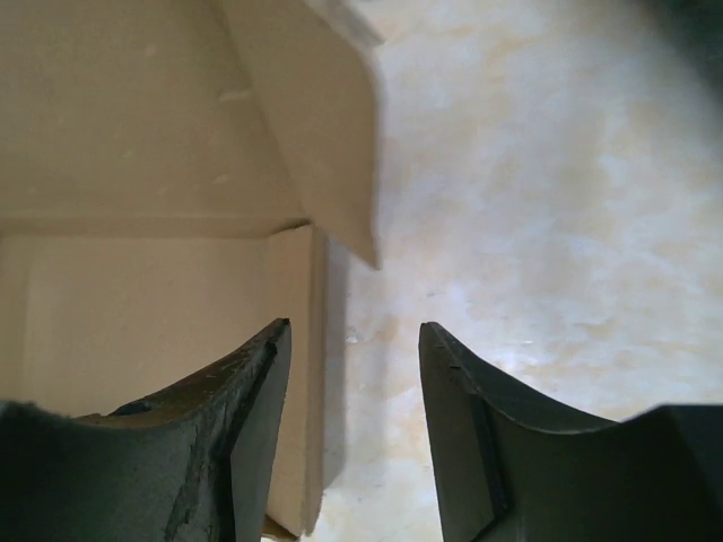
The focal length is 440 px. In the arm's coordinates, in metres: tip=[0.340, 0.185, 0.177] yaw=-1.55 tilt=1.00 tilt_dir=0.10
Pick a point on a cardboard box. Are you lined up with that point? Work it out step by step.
Cardboard box: pixel (189, 140)
Spot straight below the gripper: (382, 332)
Offset right in the picture ≈ -0.075 m
Offset up in the picture ≈ 0.085 m
Picture right, in the arm's axes = (cos(yaw), sin(yaw)) = (cos(-1.55), sin(-1.55)) = (0.021, -1.000)
Picture up, in the arm's axes = (-sin(yaw), cos(yaw)) = (1.000, 0.021)
Move = offset right × picture right + offset up × picture up = -0.075 × (0.021, -1.000) + 0.085 × (1.000, 0.021) = (0.083, 0.077) m
Goal = tip + move = (0.340, 0.185) + (0.083, 0.077) = (0.423, 0.262) m
Length of the move = √(0.083² + 0.077²) = 0.113 m
Lined up (within 0.02 m)? 0.113 ≥ 0.02, so no
